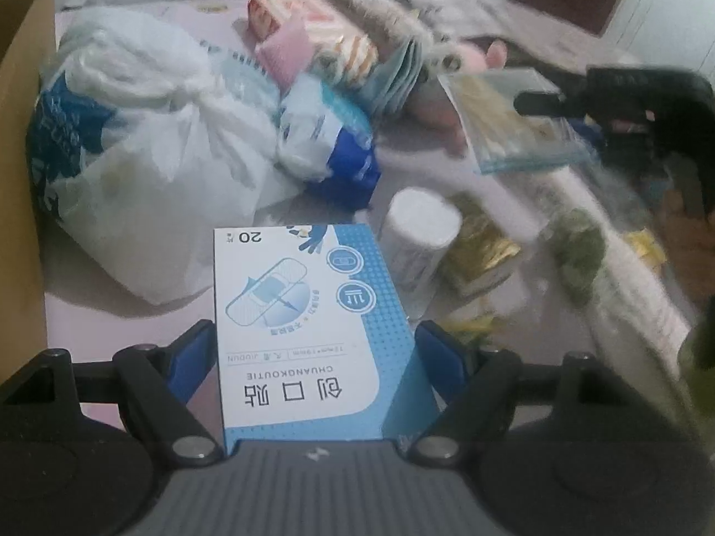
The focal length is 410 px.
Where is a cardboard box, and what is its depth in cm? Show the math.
Position in the image: (316, 354)
Edges: (218, 340), (411, 333)
Size in pixels = √((411 - 218)² + (340 - 333)²) = 193 px
True size ≈ 6.2 cm
Distance = focal length · true size / size in pixels = 410 · 6.2 / 193 = 13.2 cm
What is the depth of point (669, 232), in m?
0.381
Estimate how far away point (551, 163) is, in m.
0.249
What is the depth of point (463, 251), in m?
0.278
